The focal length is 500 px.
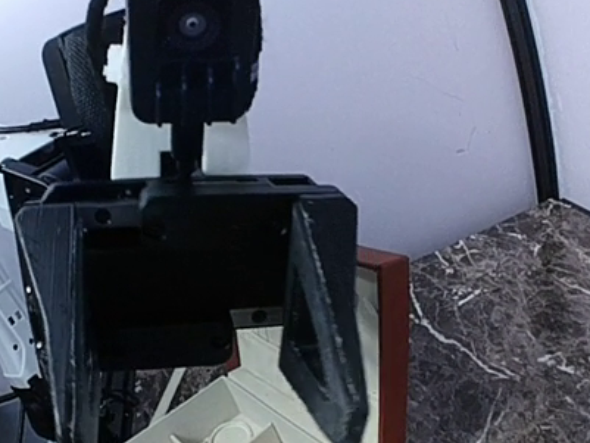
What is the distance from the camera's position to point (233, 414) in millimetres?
524

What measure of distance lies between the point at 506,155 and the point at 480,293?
279 mm

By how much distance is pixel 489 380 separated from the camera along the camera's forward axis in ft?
1.557

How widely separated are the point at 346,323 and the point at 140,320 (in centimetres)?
8.1

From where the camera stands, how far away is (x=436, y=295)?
0.633 m

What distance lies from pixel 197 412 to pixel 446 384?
262 millimetres

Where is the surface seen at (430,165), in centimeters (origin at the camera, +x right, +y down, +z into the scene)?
(20.5, -8.5, 74.4)

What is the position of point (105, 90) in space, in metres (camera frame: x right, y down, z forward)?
(-0.085, -0.061, 0.214)

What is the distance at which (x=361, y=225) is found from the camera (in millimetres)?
748

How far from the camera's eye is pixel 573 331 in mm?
488

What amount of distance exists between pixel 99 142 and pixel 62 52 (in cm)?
5.2

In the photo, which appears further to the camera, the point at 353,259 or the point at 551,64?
the point at 551,64

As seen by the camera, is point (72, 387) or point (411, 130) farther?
point (411, 130)

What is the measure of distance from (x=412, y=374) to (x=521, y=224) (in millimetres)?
331

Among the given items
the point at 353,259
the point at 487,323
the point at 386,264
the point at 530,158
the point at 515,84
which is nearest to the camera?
the point at 353,259

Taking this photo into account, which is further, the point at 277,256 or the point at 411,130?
the point at 411,130

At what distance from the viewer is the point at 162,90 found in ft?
0.458

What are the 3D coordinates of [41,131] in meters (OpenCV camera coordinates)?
(-0.167, -0.062, 0.304)

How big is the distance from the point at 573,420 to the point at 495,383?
9.4 cm

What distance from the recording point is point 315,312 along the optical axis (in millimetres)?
135

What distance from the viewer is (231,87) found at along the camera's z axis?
0.146 metres

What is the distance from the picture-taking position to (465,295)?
2.015 feet

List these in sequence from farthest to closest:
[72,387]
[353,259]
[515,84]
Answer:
[515,84] > [353,259] > [72,387]
